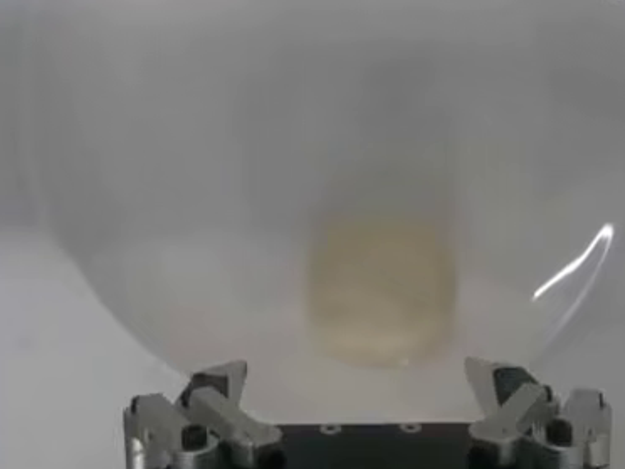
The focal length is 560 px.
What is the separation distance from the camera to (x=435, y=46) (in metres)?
0.29

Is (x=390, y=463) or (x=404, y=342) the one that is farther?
(x=404, y=342)

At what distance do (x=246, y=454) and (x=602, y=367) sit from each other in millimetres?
266

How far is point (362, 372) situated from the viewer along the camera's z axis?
0.991ft

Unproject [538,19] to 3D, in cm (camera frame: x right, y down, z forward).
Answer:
(12.5, -11.8, 30.2)

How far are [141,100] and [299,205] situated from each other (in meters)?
0.09

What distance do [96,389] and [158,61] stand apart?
165 mm

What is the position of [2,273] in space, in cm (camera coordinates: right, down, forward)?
(-14.9, 1.9, 27.2)

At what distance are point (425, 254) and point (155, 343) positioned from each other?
0.488ft

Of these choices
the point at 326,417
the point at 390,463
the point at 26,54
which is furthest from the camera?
the point at 326,417

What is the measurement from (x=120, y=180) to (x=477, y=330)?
0.680 ft

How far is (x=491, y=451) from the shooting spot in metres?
0.15

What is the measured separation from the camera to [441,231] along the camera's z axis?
0.30m

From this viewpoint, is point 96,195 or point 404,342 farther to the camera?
point 404,342

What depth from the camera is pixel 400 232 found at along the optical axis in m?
0.30

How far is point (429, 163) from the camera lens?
0.982ft

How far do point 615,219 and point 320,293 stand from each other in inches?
7.15

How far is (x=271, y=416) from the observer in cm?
29.3

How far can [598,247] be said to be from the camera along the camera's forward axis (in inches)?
12.65

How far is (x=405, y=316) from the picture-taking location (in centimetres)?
30.5

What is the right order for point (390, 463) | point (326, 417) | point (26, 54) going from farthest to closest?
point (326, 417), point (26, 54), point (390, 463)

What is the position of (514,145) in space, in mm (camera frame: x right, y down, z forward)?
(113, -49, 306)

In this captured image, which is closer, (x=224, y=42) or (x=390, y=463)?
(x=390, y=463)
